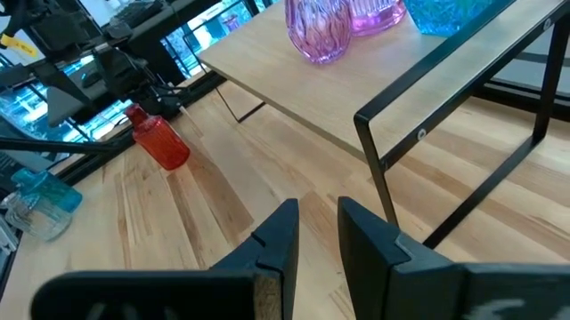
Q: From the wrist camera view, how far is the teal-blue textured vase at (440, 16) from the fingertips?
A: 0.199 metres
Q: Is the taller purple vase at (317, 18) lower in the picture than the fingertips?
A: no
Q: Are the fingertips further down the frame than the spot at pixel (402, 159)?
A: yes
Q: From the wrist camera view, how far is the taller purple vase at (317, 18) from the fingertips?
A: 0.192 metres
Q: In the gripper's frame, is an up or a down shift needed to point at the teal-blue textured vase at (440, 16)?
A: up
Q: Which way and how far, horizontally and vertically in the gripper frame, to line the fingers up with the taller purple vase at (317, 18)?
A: 0.012 metres to the right / 0.083 metres up
